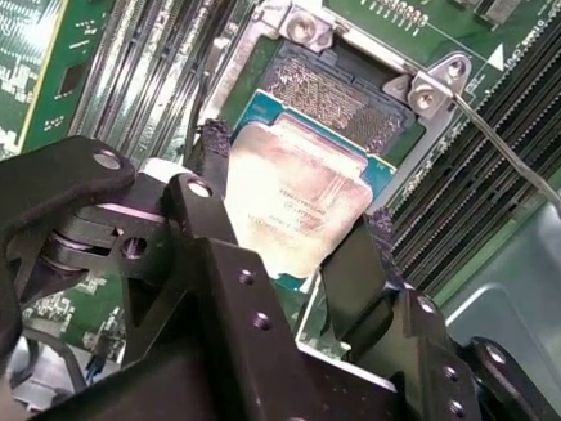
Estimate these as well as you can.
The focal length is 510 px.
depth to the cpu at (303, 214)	14.6 centimetres
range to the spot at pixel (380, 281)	13.0 centimetres
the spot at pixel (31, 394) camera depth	26.9 centimetres
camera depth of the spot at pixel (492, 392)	10.6 centimetres
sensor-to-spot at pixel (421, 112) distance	17.3 centimetres
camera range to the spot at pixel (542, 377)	16.8 centimetres
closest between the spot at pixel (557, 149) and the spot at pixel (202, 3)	the spot at pixel (202, 3)
